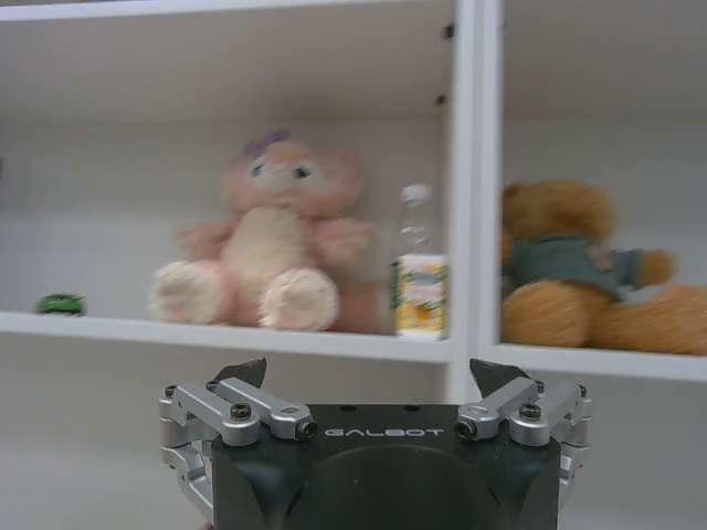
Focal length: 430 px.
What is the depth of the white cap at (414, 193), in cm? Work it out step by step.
Physical span ≈ 3.3 cm
Edge pixels: (401, 193), (429, 193)
Span in pixels = 429 - 401 = 28 px
Depth = focal length · physical span / span in pixels = 430 · 3.3 / 28 = 50.7 cm
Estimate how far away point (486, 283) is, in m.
0.373
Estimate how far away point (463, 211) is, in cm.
38.4
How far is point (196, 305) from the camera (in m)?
0.427
